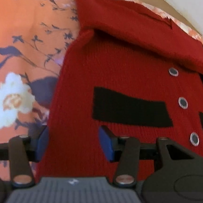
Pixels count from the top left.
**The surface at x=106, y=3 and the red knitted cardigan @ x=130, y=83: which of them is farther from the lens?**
The surface at x=106, y=3 is farther.

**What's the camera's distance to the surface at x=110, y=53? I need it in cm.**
The camera is 26.9 centimetres from the surface at x=110, y=53.

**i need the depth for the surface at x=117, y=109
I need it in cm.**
Somewhere near 22.0 centimetres.

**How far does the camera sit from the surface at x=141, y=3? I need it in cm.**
About 45.3 centimetres.

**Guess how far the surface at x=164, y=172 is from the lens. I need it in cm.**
It's 6.7 centimetres away.

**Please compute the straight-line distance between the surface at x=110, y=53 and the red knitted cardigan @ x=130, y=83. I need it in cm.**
The distance is about 5.7 centimetres.

